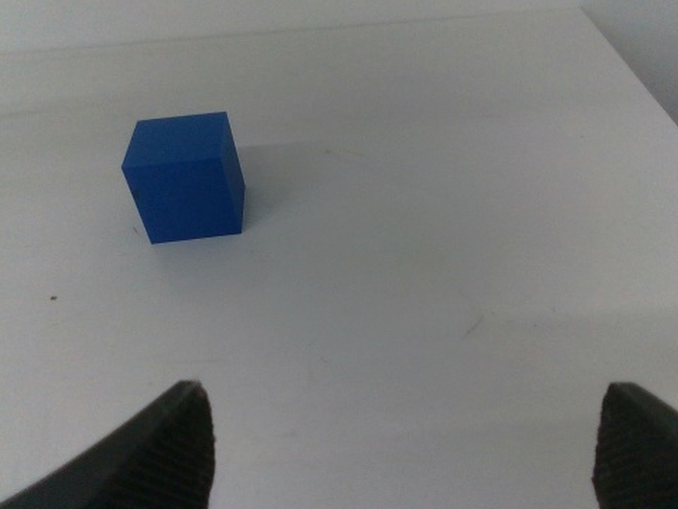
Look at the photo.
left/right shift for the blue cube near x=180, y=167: left: 11 cm
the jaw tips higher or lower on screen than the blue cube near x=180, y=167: lower
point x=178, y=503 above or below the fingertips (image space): below
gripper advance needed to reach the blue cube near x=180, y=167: 23 cm
